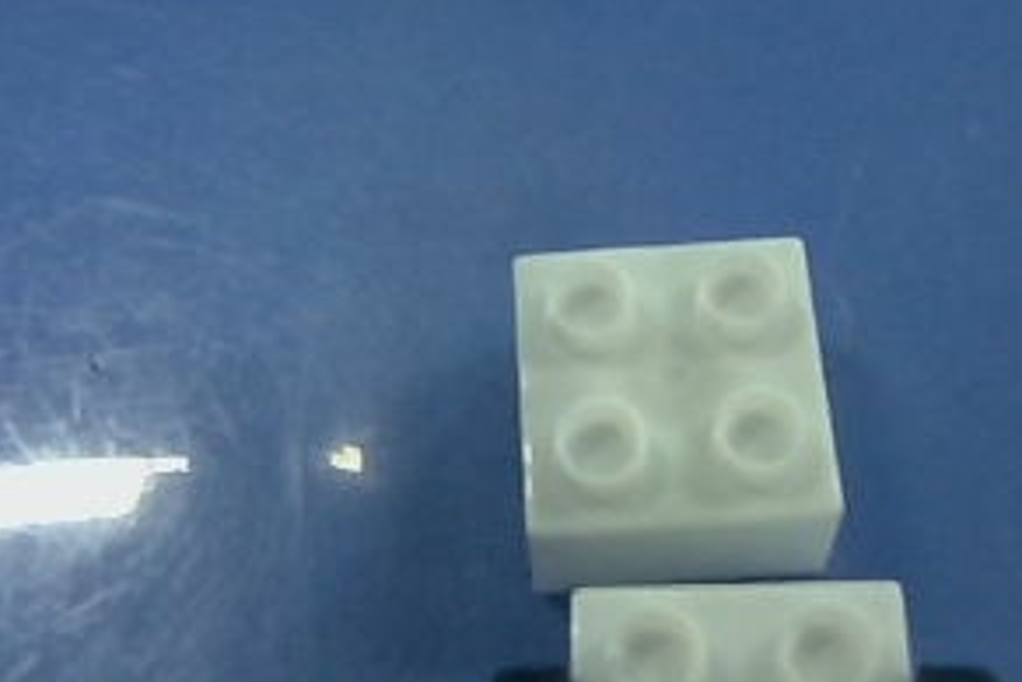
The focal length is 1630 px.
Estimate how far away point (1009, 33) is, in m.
0.22
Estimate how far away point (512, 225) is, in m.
0.20
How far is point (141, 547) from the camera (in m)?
0.18
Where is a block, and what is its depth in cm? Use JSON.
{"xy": [666, 361], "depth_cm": 17.1}
